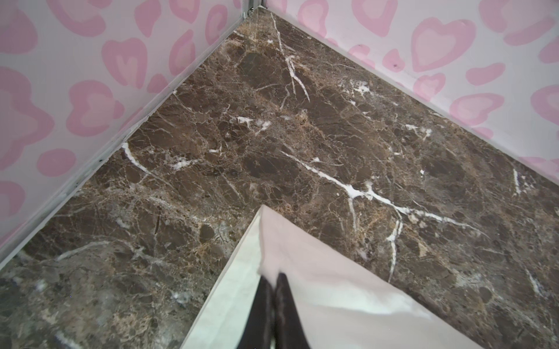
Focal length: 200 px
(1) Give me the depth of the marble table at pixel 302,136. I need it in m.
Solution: 0.259
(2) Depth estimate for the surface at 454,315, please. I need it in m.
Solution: 0.216
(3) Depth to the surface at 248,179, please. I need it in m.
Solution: 0.228
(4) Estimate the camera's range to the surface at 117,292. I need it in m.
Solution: 0.175
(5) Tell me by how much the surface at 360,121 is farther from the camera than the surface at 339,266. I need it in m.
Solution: 0.074
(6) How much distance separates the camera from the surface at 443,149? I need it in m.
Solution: 0.292
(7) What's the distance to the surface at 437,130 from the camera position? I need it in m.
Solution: 0.302
